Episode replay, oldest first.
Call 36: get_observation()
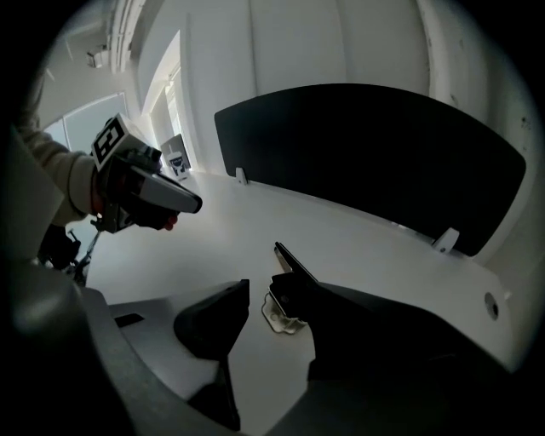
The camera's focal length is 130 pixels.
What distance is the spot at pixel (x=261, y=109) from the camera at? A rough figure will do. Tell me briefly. Around 27 cm.
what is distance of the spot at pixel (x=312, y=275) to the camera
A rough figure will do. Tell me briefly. 17 cm from the camera.
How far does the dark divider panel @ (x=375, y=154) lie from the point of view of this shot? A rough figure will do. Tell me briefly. Close to 19 cm.
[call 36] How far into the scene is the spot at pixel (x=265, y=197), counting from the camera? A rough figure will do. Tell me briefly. 37 cm or so.
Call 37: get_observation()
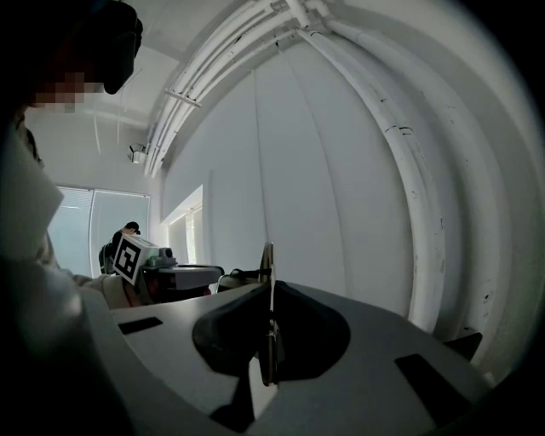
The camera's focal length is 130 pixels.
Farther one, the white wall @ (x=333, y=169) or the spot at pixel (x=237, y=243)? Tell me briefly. The spot at pixel (x=237, y=243), I'd say.
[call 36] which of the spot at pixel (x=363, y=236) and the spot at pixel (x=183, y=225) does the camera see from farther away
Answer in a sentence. I think the spot at pixel (x=183, y=225).
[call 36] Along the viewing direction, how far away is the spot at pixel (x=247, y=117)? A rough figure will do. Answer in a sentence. Its depth is about 30 cm.
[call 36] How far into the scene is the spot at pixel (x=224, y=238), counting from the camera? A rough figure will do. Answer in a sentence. The camera is 24 cm from the spot at pixel (x=224, y=238).
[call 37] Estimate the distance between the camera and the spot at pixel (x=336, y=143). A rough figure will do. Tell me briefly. 41 cm.
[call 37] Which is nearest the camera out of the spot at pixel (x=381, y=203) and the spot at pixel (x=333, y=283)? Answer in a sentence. The spot at pixel (x=381, y=203) is nearer the lens.
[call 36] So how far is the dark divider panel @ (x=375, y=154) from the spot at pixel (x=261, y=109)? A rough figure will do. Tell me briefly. Just about 28 cm.
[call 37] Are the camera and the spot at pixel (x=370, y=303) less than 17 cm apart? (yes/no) No.
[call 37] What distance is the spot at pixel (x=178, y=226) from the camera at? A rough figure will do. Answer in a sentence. The camera is 179 cm from the spot at pixel (x=178, y=226).
